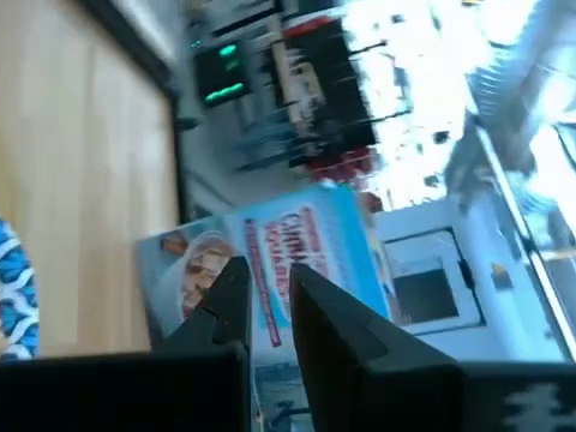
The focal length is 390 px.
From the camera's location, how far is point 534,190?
3.463 m

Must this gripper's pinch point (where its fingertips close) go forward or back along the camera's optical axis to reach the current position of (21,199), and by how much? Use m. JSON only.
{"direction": "forward", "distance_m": 0.256}

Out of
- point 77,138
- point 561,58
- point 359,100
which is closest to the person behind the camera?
point 77,138

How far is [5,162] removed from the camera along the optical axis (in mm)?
357

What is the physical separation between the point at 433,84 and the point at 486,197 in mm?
1313

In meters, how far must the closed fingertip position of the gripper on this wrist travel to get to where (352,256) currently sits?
0.372

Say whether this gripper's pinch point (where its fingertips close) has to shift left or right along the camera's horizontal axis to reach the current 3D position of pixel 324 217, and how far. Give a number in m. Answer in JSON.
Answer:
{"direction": "right", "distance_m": 0.044}

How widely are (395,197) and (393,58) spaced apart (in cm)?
148.1

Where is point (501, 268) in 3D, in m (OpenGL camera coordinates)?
(2.157, -0.532, -4.211)

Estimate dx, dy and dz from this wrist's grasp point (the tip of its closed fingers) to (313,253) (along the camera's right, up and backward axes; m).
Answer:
(0.031, -0.028, -0.371)

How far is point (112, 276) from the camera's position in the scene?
474mm

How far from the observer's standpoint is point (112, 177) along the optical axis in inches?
20.98

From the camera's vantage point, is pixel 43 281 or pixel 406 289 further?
pixel 406 289

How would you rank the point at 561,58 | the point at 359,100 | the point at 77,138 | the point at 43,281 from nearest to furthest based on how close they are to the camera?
the point at 43,281 < the point at 77,138 < the point at 561,58 < the point at 359,100

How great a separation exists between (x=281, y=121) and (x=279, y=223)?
361.0cm

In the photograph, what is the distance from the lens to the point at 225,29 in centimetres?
429.0

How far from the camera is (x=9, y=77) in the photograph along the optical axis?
0.394 metres

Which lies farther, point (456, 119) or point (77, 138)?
point (456, 119)

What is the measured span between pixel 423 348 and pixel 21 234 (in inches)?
15.88

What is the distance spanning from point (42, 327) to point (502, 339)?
4.537 metres

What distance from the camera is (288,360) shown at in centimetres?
48.1

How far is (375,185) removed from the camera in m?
4.450

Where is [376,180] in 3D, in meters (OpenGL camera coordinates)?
(0.959, 0.393, -4.439)

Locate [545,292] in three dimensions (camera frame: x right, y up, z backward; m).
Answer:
(2.131, -0.635, -3.474)

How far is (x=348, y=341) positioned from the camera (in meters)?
0.073

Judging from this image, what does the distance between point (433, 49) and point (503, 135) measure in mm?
1141

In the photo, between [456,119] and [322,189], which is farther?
[456,119]
